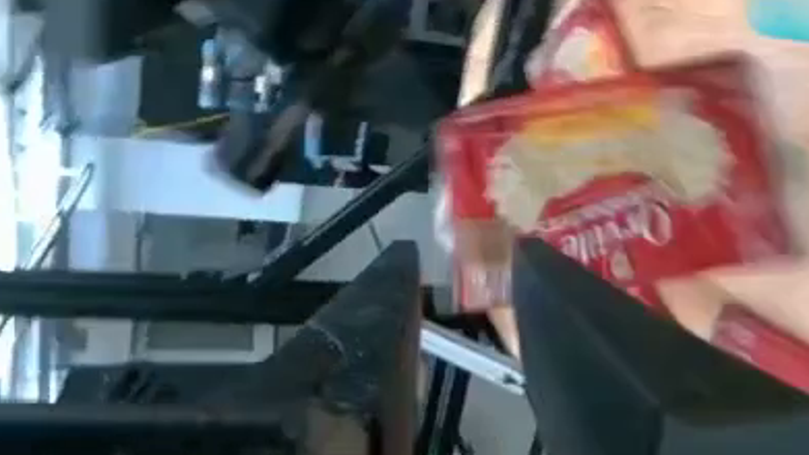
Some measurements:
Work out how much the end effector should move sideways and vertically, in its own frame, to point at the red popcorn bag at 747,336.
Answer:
right 0.166 m / down 0.149 m
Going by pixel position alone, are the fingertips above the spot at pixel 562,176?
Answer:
no
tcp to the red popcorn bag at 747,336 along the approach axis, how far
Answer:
~0.187 m
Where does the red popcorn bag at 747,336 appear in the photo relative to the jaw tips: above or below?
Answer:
below
